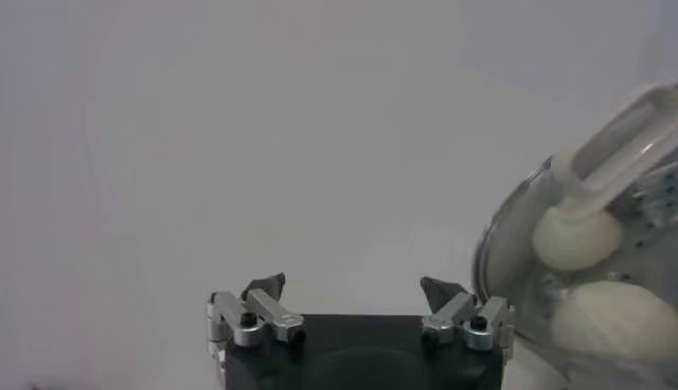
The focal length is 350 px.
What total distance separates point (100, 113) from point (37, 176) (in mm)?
155

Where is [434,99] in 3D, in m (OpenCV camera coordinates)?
(0.157, -0.162, 0.579)

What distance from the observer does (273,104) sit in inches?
22.88

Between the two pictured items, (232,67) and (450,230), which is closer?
(232,67)

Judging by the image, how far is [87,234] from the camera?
617 mm

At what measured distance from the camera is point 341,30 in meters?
0.552

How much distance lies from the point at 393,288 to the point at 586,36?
0.528m

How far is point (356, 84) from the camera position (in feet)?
1.875

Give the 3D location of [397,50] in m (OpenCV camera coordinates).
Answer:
(0.092, -0.234, 0.559)

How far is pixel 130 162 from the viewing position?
0.597 metres

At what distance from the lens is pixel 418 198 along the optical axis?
2.025 feet

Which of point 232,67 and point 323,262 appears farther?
point 323,262

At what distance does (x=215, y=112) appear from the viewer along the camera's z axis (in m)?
0.583

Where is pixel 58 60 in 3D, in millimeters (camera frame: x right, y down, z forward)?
(-453, -217, 554)

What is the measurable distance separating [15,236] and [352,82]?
0.643 metres

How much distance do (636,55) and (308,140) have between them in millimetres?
554

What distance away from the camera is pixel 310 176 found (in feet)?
2.000

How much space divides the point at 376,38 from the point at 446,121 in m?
0.177

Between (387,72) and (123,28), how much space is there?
0.427 metres

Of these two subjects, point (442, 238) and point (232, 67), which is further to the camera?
point (442, 238)

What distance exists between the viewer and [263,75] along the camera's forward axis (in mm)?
571
